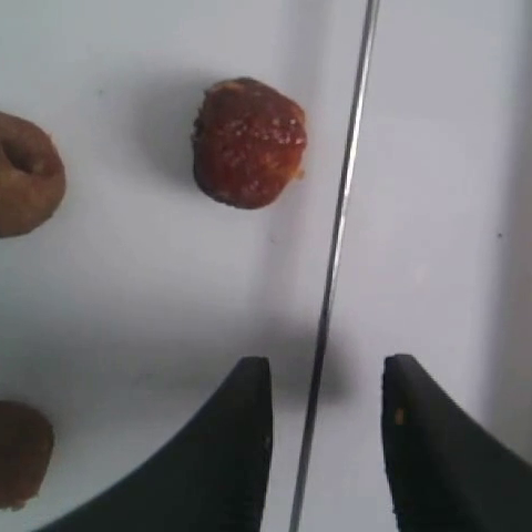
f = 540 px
1. Which way should you move, and how far in each direction, so you point directly at the white tray at (110, 316) in cm? A rough figure will do. Tell me briefly.
Approximately 5 cm left and 1 cm up.
2. In the direction the gripper is pointing, how far off is the white tray at (110, 316) in cm? A rough figure will do. Tell me briefly.
The white tray at (110, 316): 2 cm.
